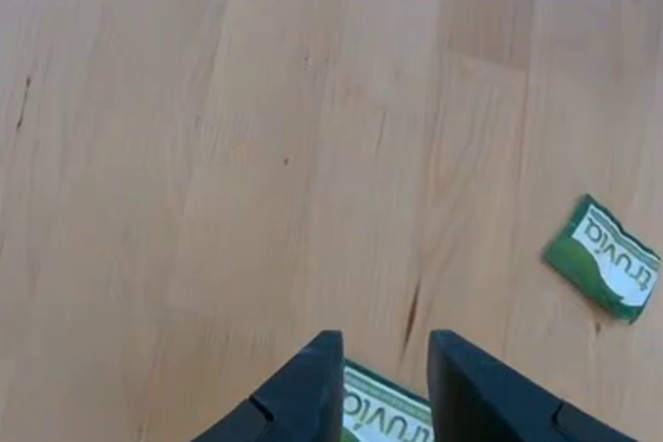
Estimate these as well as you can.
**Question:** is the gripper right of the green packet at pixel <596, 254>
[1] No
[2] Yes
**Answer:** [1]

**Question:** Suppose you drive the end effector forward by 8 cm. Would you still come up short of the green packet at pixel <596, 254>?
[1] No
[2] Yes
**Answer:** [2]

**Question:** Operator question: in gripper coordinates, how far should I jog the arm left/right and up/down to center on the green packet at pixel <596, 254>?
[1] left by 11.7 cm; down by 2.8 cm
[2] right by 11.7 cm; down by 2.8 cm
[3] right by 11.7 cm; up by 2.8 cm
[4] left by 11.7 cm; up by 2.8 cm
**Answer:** [2]

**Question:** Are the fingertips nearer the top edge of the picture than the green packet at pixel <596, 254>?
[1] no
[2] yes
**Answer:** [1]

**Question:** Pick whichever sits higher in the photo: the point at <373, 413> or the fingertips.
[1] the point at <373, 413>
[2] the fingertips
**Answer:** [2]

